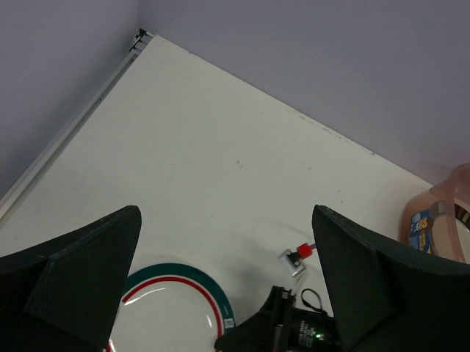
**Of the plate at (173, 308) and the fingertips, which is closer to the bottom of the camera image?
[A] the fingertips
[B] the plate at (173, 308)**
B

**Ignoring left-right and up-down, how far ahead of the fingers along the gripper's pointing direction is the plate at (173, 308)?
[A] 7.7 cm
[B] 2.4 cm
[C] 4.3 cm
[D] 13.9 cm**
C

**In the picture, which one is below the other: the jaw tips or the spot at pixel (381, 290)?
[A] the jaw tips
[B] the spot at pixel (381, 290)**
B

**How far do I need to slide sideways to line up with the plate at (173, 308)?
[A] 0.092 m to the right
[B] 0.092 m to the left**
B

